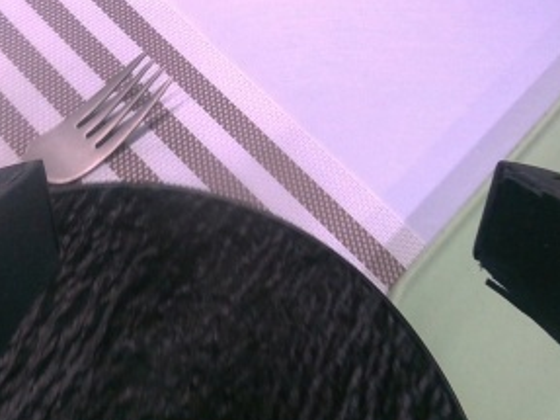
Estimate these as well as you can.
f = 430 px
**Question:** Which lies at the greater depth: the spot at pixel (x=438, y=419) or the spot at pixel (x=488, y=295)?
**Answer:** spot at pixel (x=488, y=295)

**Question:** Which lies at the greater depth: the spot at pixel (x=4, y=202) or the spot at pixel (x=422, y=190)?
**Answer:** spot at pixel (x=422, y=190)

**Question:** Which lies at the greater depth: the spot at pixel (x=467, y=176) or the spot at pixel (x=100, y=143)?
**Answer:** spot at pixel (x=467, y=176)

